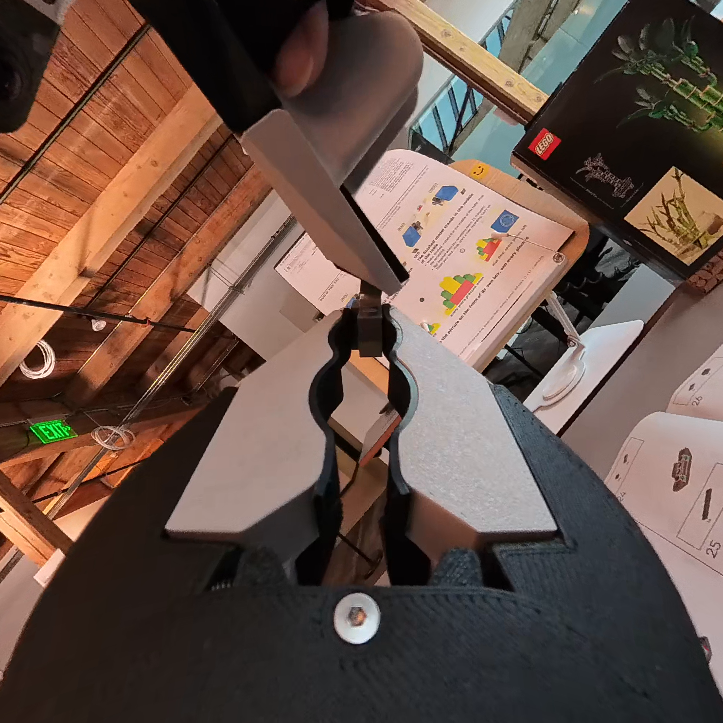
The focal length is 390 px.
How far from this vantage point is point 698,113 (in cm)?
37.2

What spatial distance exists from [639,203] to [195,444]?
502 mm

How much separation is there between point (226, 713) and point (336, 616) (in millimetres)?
15

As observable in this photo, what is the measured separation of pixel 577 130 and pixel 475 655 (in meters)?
0.51

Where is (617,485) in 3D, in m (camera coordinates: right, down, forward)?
(0.215, 0.102, 0.325)

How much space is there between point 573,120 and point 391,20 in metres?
0.41

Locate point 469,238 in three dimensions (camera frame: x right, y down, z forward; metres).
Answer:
(0.151, -0.171, 0.527)

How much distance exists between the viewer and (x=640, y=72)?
37.8 cm

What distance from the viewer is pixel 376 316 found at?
0.414ft

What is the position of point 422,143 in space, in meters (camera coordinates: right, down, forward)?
(0.713, -2.507, 4.337)

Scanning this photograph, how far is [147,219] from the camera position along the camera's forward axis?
355.2cm

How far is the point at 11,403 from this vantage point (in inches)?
150.03

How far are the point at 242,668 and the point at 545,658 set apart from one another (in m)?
0.04

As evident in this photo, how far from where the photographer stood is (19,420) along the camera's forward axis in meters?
3.65

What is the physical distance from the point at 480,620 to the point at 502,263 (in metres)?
0.51

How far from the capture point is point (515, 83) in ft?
8.99

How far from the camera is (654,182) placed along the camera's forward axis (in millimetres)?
397

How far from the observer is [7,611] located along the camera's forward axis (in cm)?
496.5
